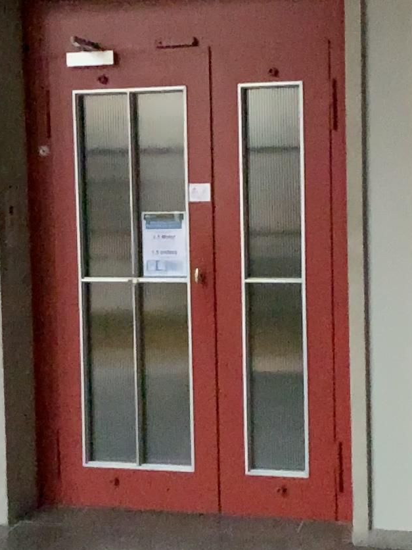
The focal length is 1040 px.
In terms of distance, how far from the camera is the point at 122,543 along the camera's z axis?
4.46 meters

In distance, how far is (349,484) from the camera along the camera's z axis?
15.0ft

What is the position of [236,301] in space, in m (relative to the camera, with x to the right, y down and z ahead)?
(0.14, 0.12, 4.70)

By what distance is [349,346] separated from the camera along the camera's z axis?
4.54m

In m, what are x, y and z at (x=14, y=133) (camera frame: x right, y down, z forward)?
(-0.89, -0.65, 4.85)

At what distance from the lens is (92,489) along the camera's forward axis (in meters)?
4.94

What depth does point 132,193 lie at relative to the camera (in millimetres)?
4783

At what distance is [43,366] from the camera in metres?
4.97

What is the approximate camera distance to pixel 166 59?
4.66 meters

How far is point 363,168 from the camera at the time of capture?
14.1 ft

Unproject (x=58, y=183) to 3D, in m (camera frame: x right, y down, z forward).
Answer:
(-0.68, -0.43, 4.87)

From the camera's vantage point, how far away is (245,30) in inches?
179
